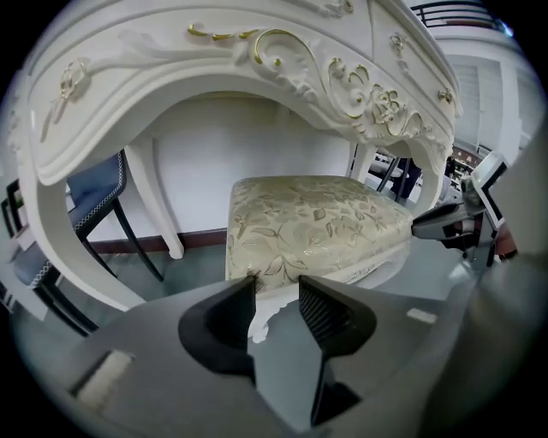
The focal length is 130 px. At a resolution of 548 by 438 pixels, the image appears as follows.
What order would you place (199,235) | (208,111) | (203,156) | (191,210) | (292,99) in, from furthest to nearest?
1. (199,235)
2. (191,210)
3. (203,156)
4. (208,111)
5. (292,99)

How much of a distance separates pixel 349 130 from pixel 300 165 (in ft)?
1.533

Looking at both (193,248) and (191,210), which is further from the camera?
(193,248)

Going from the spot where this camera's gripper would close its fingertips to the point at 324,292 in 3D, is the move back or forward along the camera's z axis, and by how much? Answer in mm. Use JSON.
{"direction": "back", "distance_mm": 43}

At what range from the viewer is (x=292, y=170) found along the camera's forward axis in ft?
1.810

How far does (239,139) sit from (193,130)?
0.166 meters

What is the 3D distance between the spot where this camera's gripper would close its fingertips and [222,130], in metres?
0.486

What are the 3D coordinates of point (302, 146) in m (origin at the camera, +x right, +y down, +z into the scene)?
(0.110, -0.295, 0.502)

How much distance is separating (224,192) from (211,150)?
0.574 feet

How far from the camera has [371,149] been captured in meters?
0.475

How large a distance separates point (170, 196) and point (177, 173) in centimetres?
10.6

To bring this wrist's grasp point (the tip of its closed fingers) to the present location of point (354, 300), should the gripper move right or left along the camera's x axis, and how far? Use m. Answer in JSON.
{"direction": "right", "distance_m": 0.031}

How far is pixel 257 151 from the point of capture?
1.519ft

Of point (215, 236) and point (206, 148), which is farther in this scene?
point (215, 236)

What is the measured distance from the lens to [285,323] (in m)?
0.377

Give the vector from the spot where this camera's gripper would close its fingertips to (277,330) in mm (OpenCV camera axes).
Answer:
(-3, 338, 246)

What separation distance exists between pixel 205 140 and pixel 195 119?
83 mm

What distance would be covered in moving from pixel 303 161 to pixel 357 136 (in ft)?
1.513

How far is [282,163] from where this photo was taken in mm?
521

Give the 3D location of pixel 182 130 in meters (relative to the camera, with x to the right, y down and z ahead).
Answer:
(-0.318, -0.293, 0.333)

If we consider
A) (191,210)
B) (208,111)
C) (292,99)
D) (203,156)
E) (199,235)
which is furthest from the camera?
(199,235)

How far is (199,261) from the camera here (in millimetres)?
544

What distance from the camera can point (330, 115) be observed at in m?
0.090

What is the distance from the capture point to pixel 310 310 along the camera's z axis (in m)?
0.079

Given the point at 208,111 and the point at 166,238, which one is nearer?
the point at 208,111

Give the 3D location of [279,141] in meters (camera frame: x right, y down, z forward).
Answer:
(0.012, -0.294, 0.465)

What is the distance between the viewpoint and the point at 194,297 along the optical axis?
0.057 meters
